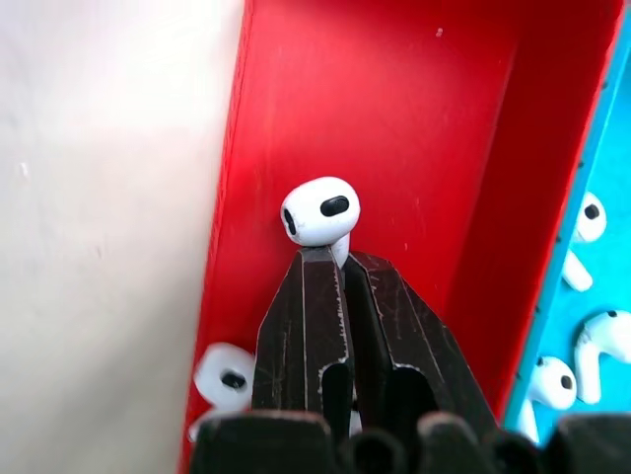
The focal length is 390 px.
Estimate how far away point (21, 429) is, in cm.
10.8
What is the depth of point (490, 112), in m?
0.11
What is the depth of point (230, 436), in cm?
4.7
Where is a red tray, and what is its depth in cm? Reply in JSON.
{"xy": [448, 108], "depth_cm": 10.7}
